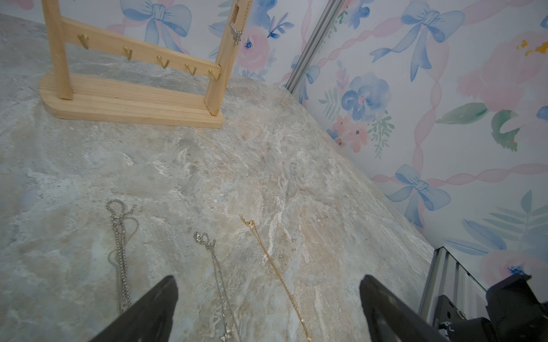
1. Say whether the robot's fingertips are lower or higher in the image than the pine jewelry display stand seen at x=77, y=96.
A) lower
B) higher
A
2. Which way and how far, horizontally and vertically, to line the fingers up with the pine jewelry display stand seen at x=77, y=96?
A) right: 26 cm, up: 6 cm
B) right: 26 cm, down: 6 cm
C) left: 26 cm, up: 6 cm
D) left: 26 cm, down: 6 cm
C
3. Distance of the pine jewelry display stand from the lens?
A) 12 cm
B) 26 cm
B
